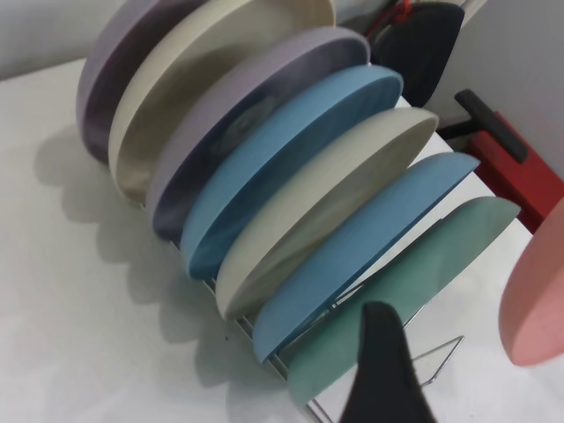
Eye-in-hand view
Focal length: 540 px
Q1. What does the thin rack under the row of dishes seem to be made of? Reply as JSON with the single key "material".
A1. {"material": "metal"}

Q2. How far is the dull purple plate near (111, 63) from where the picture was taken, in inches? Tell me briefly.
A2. The depth is 13.8 in.

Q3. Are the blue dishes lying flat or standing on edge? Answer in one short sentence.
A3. They are standing on edge, leaning in the rack.

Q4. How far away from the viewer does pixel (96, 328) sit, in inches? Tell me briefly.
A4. Approximately 15.6 in.

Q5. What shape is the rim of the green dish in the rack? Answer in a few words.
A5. round

